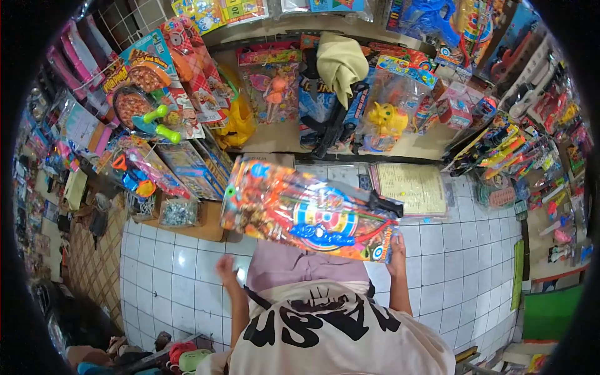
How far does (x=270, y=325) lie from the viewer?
0.735 feet

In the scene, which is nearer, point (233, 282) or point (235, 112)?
point (233, 282)

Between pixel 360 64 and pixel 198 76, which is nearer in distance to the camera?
pixel 198 76

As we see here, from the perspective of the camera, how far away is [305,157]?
1.181 metres

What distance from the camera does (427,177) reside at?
1.124m

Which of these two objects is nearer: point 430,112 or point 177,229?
point 430,112

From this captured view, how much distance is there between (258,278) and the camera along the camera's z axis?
0.471 metres

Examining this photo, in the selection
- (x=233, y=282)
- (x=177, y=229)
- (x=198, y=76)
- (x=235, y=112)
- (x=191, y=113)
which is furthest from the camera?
(x=177, y=229)

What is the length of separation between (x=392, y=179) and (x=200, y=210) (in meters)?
1.139

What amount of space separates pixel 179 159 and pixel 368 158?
39.47 inches

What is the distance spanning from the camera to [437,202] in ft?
3.479

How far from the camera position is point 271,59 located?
0.467 metres

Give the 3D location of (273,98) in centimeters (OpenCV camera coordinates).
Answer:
(-11.3, -33.3, 61.3)

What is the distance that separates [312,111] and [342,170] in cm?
57.5

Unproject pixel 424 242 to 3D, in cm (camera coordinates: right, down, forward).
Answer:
(75.0, 30.6, 101.6)

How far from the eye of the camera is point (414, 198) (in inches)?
41.99

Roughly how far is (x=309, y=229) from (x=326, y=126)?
1.535 feet

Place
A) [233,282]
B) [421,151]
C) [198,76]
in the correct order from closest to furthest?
1. [198,76]
2. [233,282]
3. [421,151]

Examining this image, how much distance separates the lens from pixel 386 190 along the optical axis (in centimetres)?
109.4

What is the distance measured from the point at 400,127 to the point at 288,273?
596 mm

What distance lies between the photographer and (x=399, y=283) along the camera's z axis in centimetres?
43.3

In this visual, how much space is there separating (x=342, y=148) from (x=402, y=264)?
66.2 centimetres

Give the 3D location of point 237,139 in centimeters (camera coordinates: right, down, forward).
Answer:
(-33.1, -26.3, 86.9)
